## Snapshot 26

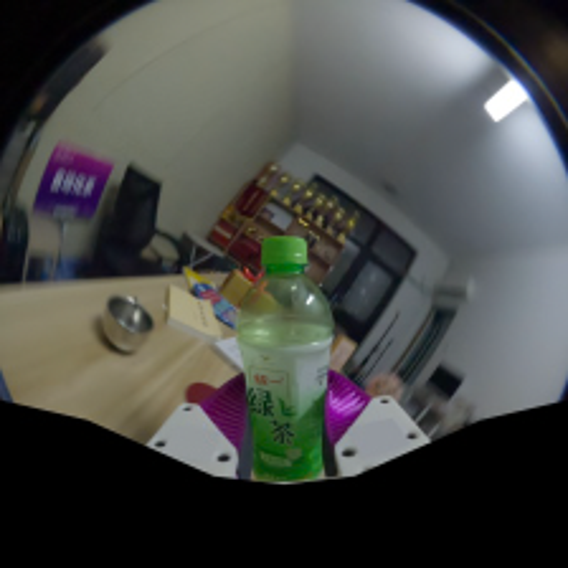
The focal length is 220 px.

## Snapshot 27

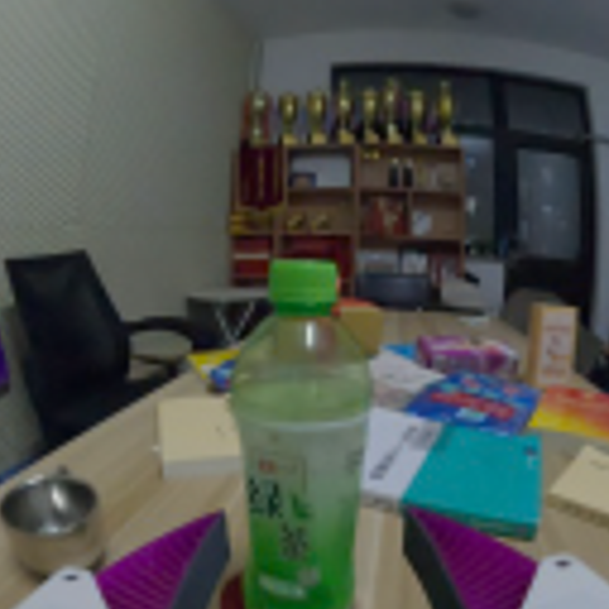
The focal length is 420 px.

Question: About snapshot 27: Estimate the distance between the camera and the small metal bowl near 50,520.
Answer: ~0.8 feet.

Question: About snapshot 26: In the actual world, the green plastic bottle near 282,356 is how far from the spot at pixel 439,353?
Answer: ~11.2 feet.

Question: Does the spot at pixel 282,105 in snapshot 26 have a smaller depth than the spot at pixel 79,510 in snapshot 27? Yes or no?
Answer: No.

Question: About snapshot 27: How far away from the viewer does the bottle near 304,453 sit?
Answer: ~0.5 feet.

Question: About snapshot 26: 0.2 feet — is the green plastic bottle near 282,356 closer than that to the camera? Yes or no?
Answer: No.

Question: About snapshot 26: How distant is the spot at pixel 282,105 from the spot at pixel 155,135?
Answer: ~6.1 feet.

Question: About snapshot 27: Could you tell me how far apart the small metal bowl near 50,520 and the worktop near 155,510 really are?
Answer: ~0.3 feet.

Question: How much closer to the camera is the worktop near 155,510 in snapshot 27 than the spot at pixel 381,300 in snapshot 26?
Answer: 10.6 feet.

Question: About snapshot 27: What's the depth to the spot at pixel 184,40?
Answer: ~7.5 feet.

